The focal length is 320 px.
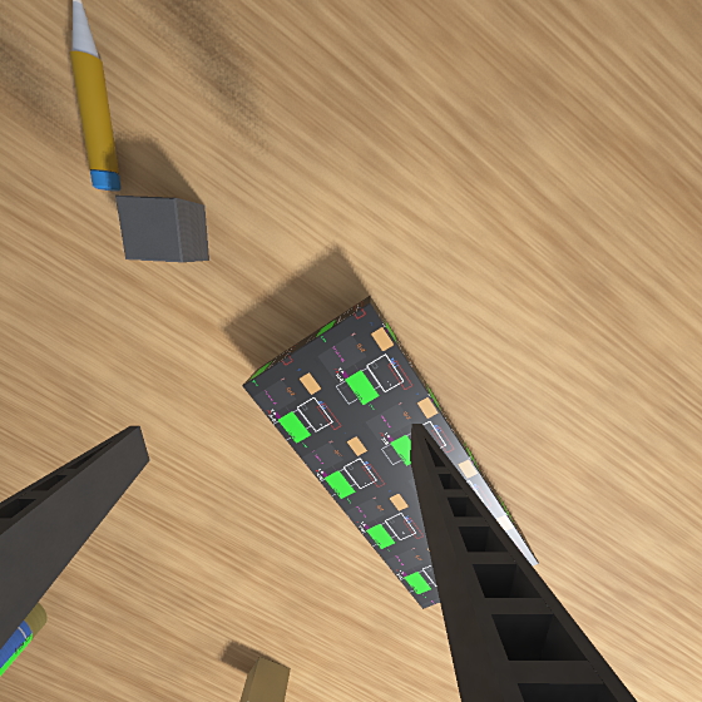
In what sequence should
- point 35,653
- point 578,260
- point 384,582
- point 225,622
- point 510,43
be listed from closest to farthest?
point 510,43 < point 578,260 < point 384,582 < point 225,622 < point 35,653

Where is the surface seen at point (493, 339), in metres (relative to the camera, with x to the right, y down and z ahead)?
(0.092, -0.008, 0.210)

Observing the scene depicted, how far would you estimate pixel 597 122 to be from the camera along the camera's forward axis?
0.171m

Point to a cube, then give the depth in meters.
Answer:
(162, 228), 0.169 meters

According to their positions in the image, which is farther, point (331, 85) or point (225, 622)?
point (225, 622)

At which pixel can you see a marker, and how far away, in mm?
[93, 104], 171 mm

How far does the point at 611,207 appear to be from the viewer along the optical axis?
0.183 m

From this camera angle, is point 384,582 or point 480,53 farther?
point 384,582

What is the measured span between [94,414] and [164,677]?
30.8 centimetres

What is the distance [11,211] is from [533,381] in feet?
1.154

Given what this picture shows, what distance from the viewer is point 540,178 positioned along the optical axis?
0.181 metres

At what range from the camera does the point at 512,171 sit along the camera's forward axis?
0.180m

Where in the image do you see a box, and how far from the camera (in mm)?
(366, 435), 203 mm

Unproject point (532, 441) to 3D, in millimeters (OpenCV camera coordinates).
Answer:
(129, 65, 231)

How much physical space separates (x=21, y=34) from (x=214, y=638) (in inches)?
18.64

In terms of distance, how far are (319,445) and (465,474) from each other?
9.6 centimetres

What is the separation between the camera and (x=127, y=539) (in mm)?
281

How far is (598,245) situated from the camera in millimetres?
189

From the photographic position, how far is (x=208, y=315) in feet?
0.707

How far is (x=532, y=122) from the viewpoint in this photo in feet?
0.567
